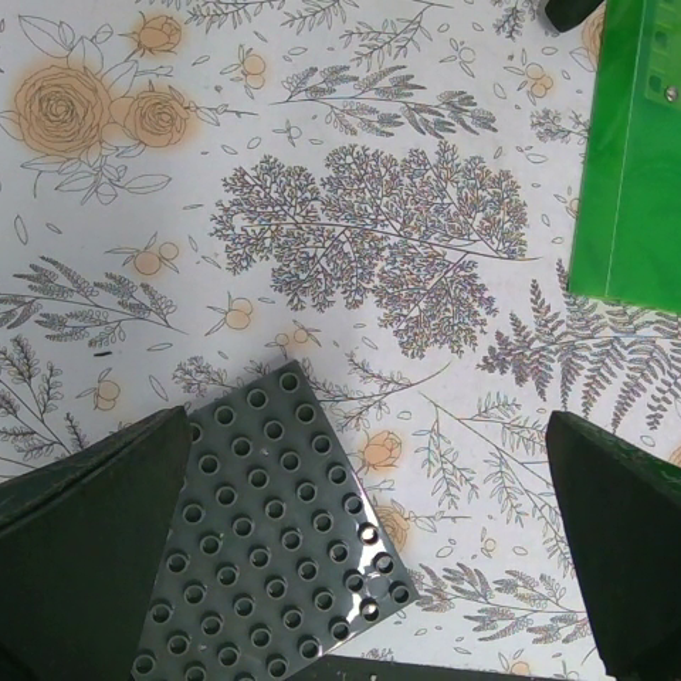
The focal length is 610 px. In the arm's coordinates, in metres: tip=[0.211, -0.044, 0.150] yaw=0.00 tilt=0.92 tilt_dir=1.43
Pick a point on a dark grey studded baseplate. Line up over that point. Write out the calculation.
Dark grey studded baseplate: at (281, 578)
Going straight down, the gripper lands at: (315, 397)
Gap right in the picture ~ -0.015 m
Gap up in the picture ~ -0.082 m
Picture right, in the arm's axes = (cos(yaw), sin(yaw)) = (cos(0.00), sin(0.00)) = (1.000, 0.000)
Picture up, in the arm's axes = (-sin(yaw), cos(yaw)) = (0.000, 1.000)
Move = gap right * picture right + gap up * picture up = -0.015 * (1.000, 0.000) + (-0.082) * (0.000, 1.000) = (-0.015, -0.082) m
Target = tip + move = (0.211, -0.044) + (-0.015, -0.082) = (0.196, -0.126) m
Distance to move = sqrt((-0.015)**2 + (-0.082)**2) = 0.083 m
Lined up already (within 0.02 m)? 0.083 >= 0.02, so no
